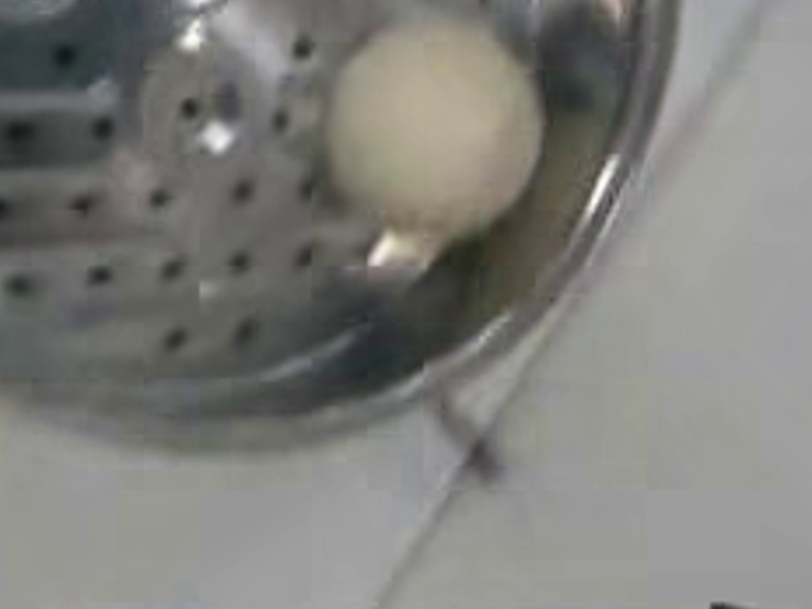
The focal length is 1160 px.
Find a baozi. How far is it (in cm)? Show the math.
Position in the image: (432, 124)
Endpoints: (386, 225), (484, 28)
Span in pixels = √((484 − 386)² + (225 − 28)²) = 220 px
Actual span ≈ 7.4 cm
Distance from the camera = focal length × actual span ÷ span in pixels = 1160 × 7.4 ÷ 220 = 39.0 cm
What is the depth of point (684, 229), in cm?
65.1
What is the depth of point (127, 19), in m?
0.355
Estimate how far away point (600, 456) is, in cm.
59.2
